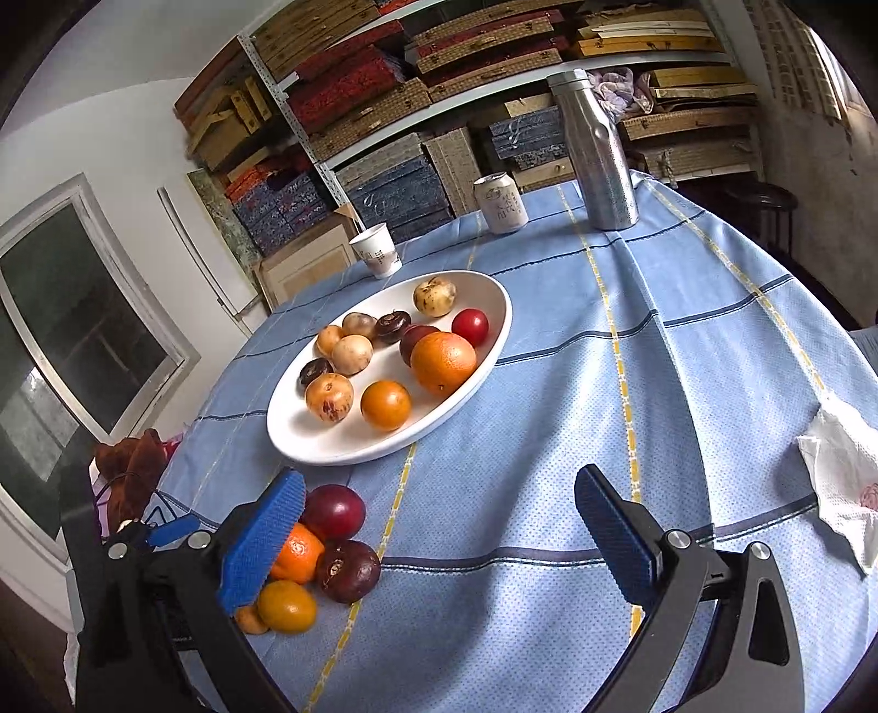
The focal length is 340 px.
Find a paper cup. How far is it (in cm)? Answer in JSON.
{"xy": [379, 253], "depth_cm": 53.9}
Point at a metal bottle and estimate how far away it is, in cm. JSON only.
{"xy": [595, 147], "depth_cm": 29.7}
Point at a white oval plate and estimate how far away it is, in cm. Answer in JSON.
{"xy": [308, 445], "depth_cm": 27.1}
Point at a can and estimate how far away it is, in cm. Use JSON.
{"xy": [501, 202], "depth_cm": 44.2}
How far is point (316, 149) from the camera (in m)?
1.135
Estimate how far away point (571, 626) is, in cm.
11.3
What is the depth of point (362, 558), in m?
0.170
